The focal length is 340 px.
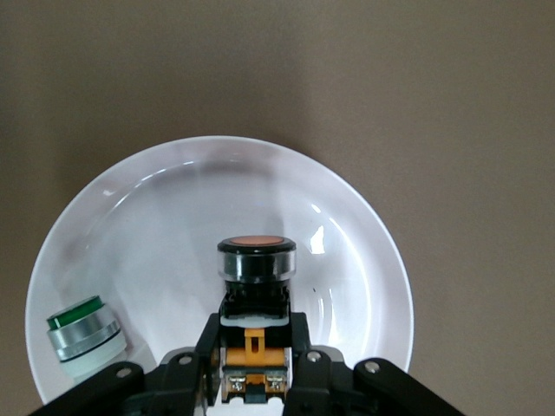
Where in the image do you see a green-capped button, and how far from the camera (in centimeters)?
[83, 334], 14.7 centimeters

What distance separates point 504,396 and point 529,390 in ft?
0.047

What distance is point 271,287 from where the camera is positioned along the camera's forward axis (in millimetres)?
135

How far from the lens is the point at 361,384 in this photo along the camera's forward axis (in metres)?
0.105

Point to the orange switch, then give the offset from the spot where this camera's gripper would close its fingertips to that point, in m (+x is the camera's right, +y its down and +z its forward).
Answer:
(255,286), offset (0.001, -0.029, -0.030)

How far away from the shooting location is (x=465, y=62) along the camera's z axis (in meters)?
0.171

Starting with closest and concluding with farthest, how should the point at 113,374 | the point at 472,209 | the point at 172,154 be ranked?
1. the point at 113,374
2. the point at 172,154
3. the point at 472,209

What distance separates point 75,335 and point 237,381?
0.247 feet

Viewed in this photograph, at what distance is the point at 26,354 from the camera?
0.176 metres

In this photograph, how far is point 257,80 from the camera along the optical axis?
0.554ft

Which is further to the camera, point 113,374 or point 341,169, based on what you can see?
point 341,169

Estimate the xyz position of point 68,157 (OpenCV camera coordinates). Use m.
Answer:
(-0.107, -0.026, 0.169)

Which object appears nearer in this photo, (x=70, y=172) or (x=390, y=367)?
(x=390, y=367)

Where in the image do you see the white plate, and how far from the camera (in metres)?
(173, 217), 0.170 metres

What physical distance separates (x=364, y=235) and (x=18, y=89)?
0.187 m

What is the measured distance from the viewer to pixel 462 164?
0.175m

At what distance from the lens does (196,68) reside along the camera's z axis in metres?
0.167

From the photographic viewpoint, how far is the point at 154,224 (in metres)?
0.170

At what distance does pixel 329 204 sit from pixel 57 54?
0.154 m

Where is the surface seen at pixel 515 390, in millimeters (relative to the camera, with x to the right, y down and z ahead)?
(132, 101, 186)
